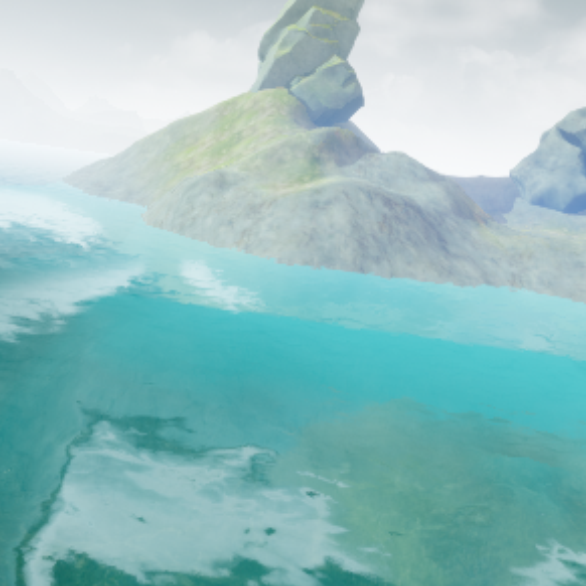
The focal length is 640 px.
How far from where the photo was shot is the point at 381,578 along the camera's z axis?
22065mm

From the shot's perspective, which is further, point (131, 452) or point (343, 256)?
point (343, 256)

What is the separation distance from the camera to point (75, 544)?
19284mm

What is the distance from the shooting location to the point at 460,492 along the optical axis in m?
23.5

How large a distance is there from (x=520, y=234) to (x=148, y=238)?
2492 cm

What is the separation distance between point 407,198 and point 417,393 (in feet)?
52.4

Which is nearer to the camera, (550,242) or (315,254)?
(315,254)

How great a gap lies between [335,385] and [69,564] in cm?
1311

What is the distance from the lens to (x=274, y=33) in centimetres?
6443

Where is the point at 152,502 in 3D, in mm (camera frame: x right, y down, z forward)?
(-5000, 7039, 23372)

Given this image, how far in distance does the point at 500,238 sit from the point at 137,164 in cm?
3512

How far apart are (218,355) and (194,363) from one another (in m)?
1.31

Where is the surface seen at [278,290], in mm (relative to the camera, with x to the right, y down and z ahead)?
(-813, -263, 31767)

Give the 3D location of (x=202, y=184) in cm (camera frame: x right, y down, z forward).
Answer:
(-580, -695, 3983)

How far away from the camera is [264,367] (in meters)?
28.4

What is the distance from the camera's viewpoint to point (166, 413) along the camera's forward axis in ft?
82.9

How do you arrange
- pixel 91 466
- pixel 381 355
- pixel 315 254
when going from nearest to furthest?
pixel 91 466
pixel 381 355
pixel 315 254

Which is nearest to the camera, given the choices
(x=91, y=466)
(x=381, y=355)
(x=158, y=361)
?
(x=91, y=466)

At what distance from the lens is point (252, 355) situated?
28.7 meters

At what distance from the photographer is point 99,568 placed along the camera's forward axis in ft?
60.0

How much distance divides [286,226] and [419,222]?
8.13 m

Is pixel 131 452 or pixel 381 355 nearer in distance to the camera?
pixel 131 452

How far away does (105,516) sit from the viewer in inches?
918
